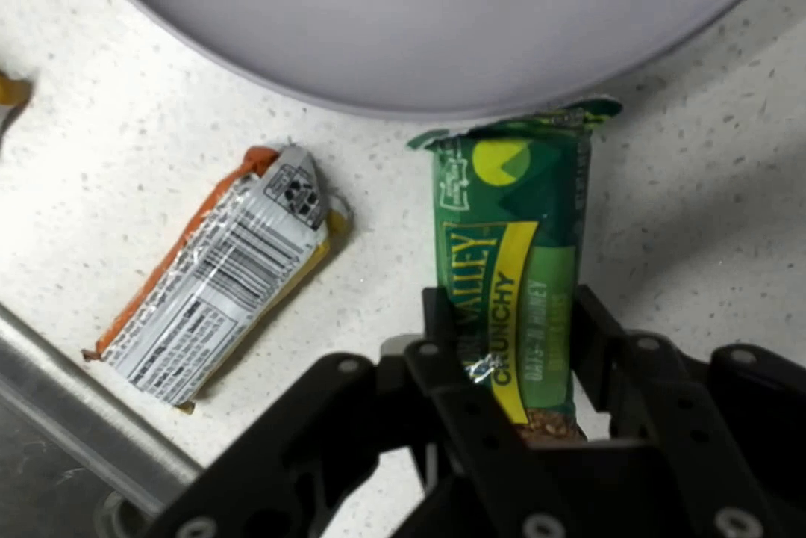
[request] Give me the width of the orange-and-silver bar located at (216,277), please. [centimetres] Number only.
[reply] 3.9
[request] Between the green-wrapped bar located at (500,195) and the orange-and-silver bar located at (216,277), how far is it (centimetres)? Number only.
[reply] 10.4
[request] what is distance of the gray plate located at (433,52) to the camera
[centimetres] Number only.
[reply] 17.5
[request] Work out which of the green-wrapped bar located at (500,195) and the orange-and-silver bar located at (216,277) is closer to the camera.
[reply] green-wrapped bar
